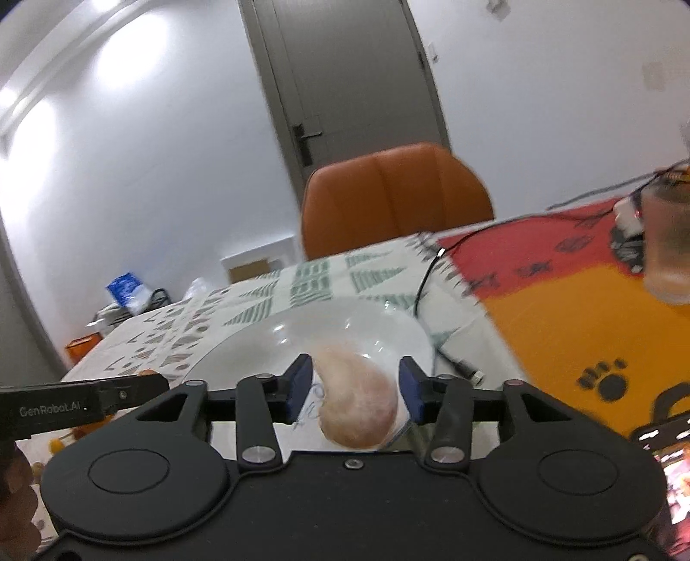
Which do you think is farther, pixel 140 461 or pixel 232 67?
pixel 232 67

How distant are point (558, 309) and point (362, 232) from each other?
56.7cm

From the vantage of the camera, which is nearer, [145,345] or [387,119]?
[145,345]

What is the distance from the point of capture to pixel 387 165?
2.651 feet

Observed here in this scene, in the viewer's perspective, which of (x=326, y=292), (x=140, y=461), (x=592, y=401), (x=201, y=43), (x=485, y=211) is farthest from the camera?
(x=201, y=43)

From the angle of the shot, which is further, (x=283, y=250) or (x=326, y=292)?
(x=283, y=250)

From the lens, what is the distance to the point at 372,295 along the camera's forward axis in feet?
1.250

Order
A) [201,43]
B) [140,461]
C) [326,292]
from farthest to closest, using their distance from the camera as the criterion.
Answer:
[201,43], [326,292], [140,461]

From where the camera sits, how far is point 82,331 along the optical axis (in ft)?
6.245

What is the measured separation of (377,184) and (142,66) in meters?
1.793

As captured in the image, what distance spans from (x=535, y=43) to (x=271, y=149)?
53.89 inches

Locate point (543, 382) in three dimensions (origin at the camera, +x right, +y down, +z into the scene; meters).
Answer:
(0.135, 0.069, 0.194)

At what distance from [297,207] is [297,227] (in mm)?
109

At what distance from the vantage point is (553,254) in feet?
1.183

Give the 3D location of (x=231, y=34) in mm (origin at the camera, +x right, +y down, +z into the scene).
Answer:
(-687, -1405, 1300)

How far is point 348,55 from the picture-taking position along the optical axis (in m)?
1.406

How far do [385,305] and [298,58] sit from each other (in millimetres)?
1701

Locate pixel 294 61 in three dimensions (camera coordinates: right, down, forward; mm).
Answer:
(-319, -1200, 1401)

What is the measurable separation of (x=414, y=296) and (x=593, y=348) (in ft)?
0.650

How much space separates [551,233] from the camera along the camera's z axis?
42.5 centimetres

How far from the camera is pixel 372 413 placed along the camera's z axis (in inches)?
4.69

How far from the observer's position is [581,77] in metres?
0.511

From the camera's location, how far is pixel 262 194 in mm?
1674
